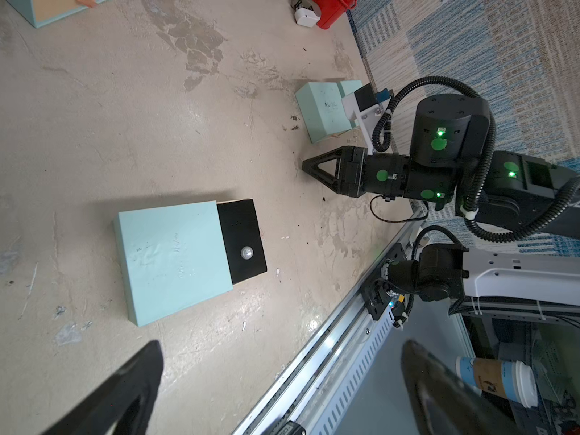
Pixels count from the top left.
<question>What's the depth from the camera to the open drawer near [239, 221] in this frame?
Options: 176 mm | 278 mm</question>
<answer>278 mm</answer>
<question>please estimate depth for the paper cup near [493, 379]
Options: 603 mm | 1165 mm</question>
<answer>603 mm</answer>
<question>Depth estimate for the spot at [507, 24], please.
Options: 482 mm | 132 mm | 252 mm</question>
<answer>482 mm</answer>
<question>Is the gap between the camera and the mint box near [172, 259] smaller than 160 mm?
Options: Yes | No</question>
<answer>No</answer>
